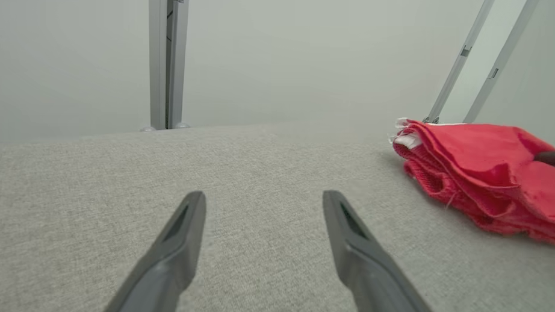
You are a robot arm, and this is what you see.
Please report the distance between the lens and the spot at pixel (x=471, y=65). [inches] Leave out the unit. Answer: 41.6
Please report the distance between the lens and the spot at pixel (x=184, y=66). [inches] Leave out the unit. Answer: 22.8
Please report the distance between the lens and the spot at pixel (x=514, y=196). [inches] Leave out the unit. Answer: 8.7
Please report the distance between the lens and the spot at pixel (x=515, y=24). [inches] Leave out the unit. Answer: 36.5
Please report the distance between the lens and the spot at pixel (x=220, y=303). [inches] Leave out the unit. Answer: 5.2
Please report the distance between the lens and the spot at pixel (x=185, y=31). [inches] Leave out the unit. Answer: 21.7
